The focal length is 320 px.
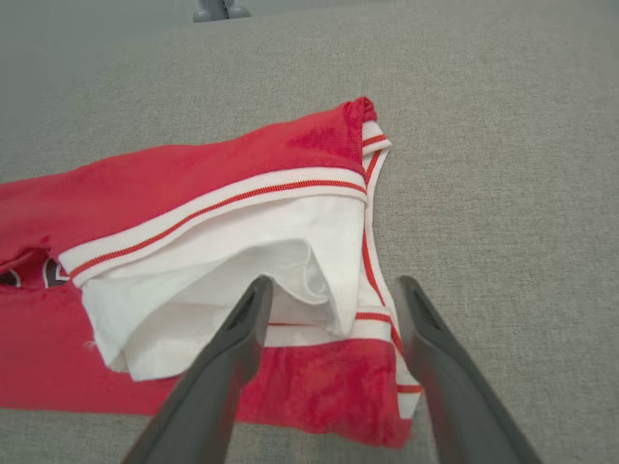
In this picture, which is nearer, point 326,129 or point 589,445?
point 589,445

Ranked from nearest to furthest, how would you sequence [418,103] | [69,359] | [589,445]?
[589,445] < [69,359] < [418,103]

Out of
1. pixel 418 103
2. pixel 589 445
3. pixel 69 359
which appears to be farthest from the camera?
pixel 418 103

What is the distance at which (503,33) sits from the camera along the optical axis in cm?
25.2

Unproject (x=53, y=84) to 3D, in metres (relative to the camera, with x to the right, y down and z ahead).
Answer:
(-0.236, -0.136, 0.294)

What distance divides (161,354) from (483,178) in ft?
0.596

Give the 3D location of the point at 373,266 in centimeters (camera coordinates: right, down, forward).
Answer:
(3.1, 1.7, 15.6)

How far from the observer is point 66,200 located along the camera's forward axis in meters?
0.168

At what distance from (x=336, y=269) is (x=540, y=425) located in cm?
10.0

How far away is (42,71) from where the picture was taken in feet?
1.034

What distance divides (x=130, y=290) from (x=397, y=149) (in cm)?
16.0

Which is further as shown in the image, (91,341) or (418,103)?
(418,103)

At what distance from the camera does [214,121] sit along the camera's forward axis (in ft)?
0.755

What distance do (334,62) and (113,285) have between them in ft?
0.724

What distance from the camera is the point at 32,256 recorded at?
15.9 cm

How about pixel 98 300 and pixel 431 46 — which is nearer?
pixel 98 300

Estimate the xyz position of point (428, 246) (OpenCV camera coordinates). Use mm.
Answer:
(60, 7, 160)

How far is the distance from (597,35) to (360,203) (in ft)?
0.933

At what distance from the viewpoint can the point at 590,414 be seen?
0.116m

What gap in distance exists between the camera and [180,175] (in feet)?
0.543

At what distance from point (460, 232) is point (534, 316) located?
0.051 metres

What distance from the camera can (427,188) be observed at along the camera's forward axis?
6.98 inches

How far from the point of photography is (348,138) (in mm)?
178
